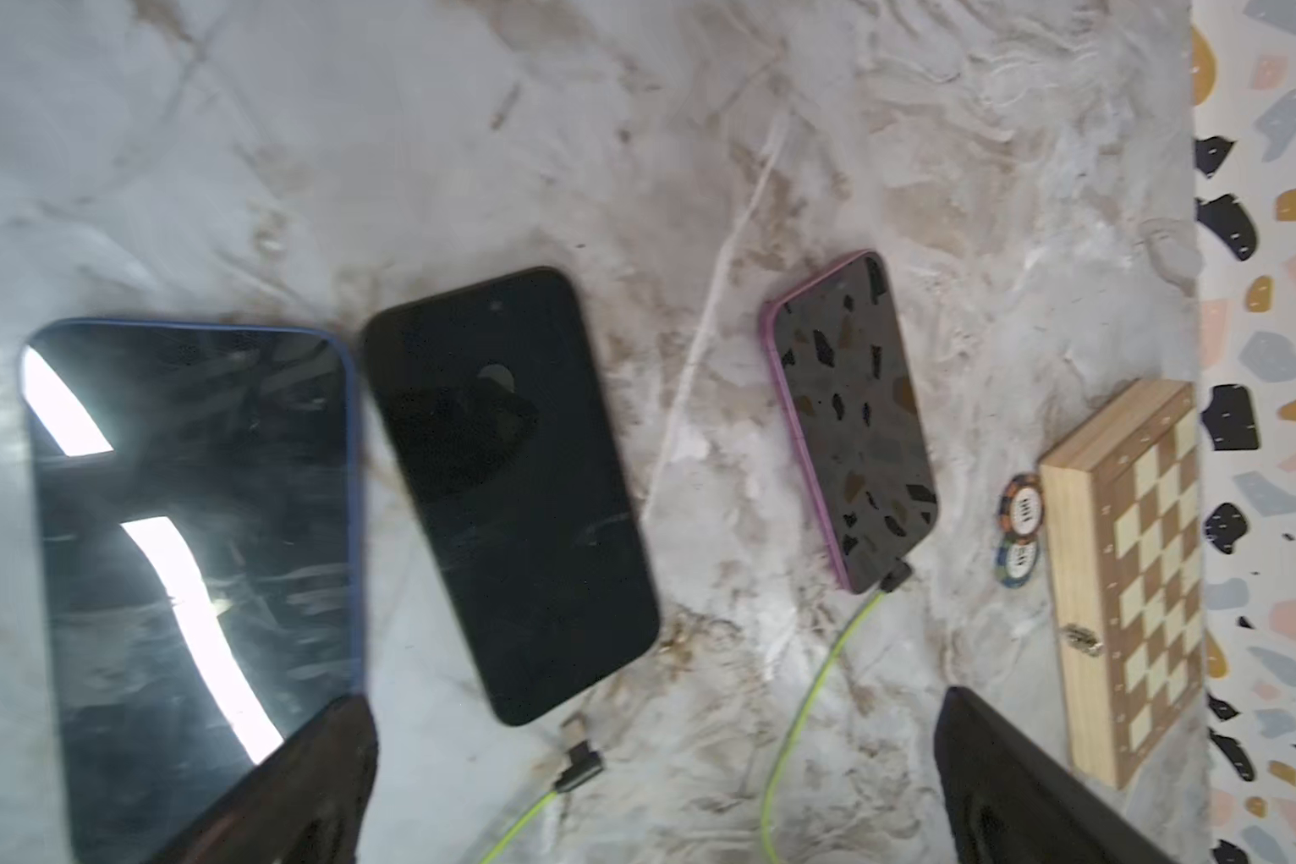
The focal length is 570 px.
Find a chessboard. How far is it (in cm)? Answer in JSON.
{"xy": [1119, 476], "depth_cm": 33.3}
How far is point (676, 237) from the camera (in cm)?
21.8
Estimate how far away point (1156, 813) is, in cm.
49.8
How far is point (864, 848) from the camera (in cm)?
31.6
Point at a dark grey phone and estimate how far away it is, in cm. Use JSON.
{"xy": [189, 426], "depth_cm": 15.1}
